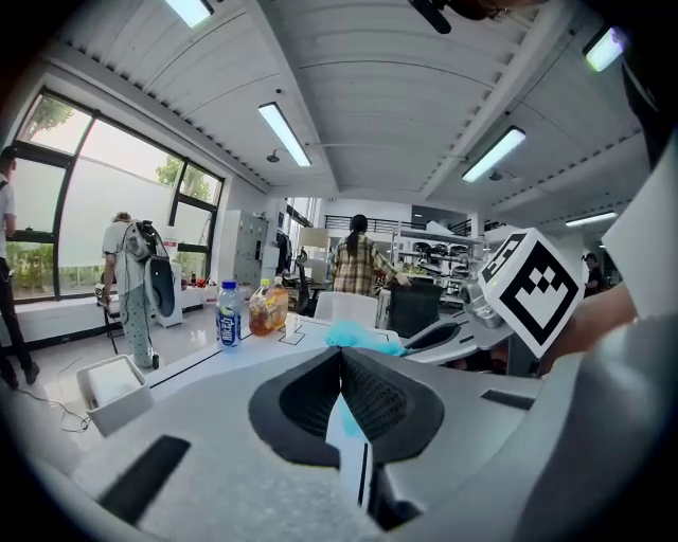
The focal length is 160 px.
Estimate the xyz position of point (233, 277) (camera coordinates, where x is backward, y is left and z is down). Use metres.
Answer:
(-2.665, 1.949, 0.183)

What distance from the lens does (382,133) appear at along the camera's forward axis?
178.3cm

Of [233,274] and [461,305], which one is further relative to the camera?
[461,305]

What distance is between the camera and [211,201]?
8.488 ft

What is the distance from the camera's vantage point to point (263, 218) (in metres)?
3.338

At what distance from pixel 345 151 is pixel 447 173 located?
1.710 m

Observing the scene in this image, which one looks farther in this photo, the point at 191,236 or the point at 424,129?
the point at 191,236

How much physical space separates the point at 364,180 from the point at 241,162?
264.1 cm

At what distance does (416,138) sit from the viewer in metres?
1.720

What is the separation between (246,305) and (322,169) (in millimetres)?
3096

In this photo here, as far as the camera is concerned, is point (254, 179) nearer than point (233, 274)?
No

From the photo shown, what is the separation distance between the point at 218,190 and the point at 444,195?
4.941 m

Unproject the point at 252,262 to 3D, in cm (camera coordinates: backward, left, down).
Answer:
(-315.7, 181.9, -13.0)

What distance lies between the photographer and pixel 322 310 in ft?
3.849

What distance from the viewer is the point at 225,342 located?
381 mm

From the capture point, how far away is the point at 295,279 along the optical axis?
4.418 m

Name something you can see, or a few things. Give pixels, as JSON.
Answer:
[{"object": "bag", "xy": [360, 337]}]

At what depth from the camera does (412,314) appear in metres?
1.503
